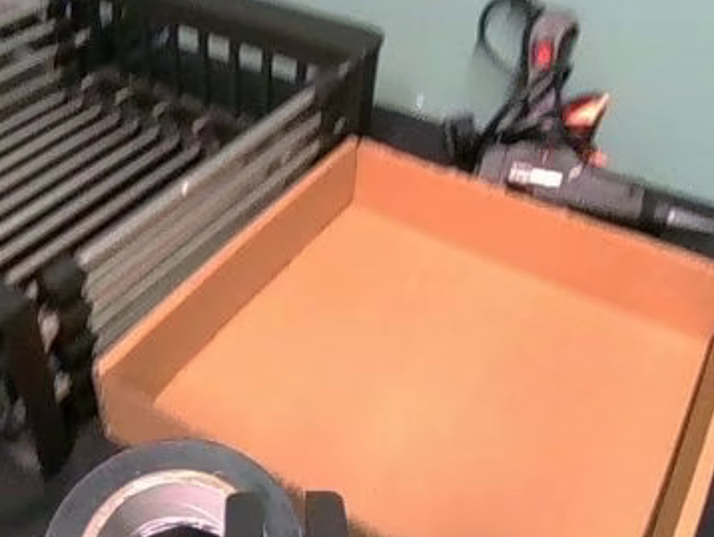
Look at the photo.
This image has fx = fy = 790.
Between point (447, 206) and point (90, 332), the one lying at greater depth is point (447, 206).
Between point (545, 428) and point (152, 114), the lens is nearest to point (545, 428).
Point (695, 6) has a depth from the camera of 41.7 cm.
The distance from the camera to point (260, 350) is 35.1 cm.
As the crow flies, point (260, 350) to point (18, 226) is 14.8 cm.
